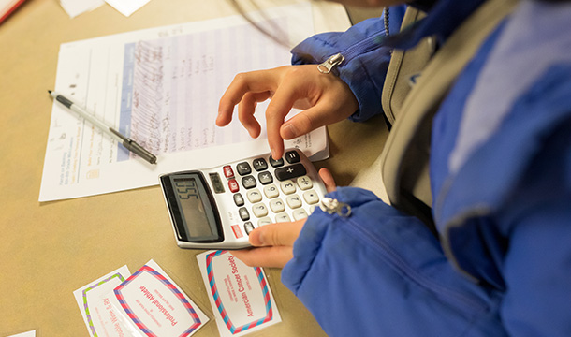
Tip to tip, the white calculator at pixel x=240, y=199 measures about 5.5 inches.
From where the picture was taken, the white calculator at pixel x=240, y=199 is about 23.9 inches away.
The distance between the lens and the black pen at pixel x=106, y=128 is 27.2 inches.
